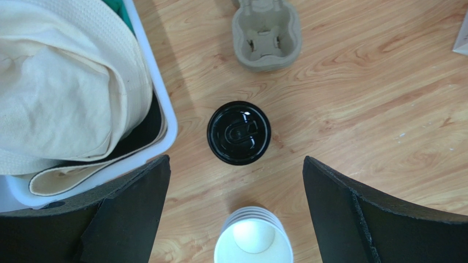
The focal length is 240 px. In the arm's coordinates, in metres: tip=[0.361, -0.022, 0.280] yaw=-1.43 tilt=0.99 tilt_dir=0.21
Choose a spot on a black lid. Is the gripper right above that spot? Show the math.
Black lid: pixel (239, 130)
Spot straight below the gripper: (251, 162)
Error right in the image ≈ -0.017 m
Error up in the image ≈ 0.047 m
Image right, in the arm's axes = (cos(yaw), sin(yaw)) = (cos(-1.43), sin(-1.43)) = (0.140, -0.990)
Image up, in the arm's axes = (-sin(yaw), cos(yaw)) = (0.990, 0.140)
Move = error right × image right + error up × image up = -0.017 × (0.140, -0.990) + 0.047 × (0.990, 0.140) = (0.044, 0.023) m
Goal = tip + move = (0.361, -0.022) + (0.044, 0.023) = (0.405, 0.001) m
Length of the move = √(0.044² + 0.023²) = 0.050 m
Lined up (within 0.02 m)? 0.050 ≥ 0.02, so no
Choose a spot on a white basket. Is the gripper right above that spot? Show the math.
White basket: pixel (13, 185)
Spot straight below the gripper: (251, 162)
Error right in the image ≈ -0.337 m
Error up in the image ≈ -0.034 m
Image right, in the arm's axes = (cos(yaw), sin(yaw)) = (cos(-1.43), sin(-1.43)) = (0.140, -0.990)
Image up, in the arm's axes = (-sin(yaw), cos(yaw)) = (0.990, 0.140)
Move = error right × image right + error up × image up = -0.337 × (0.140, -0.990) + (-0.034) × (0.990, 0.140) = (-0.081, 0.329) m
Goal = tip + move = (0.361, -0.022) + (-0.081, 0.329) = (0.280, 0.307) m
Length of the move = √((-0.081)² + 0.329²) = 0.339 m
Lined up (within 0.02 m)? 0.339 ≥ 0.02, so no
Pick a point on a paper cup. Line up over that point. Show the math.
Paper cup: pixel (254, 240)
Spot straight below the gripper: (251, 162)
Error right in the image ≈ 0.003 m
Error up in the image ≈ -0.115 m
Image right, in the arm's axes = (cos(yaw), sin(yaw)) = (cos(-1.43), sin(-1.43)) = (0.140, -0.990)
Image up, in the arm's axes = (-sin(yaw), cos(yaw)) = (0.990, 0.140)
Move = error right × image right + error up × image up = 0.003 × (0.140, -0.990) + (-0.115) × (0.990, 0.140) = (-0.113, -0.019) m
Goal = tip + move = (0.361, -0.022) + (-0.113, -0.019) = (0.248, -0.041) m
Length of the move = √((-0.113)² + (-0.019)²) = 0.115 m
Already lined up (within 0.02 m)? 0.115 ≥ 0.02, so no
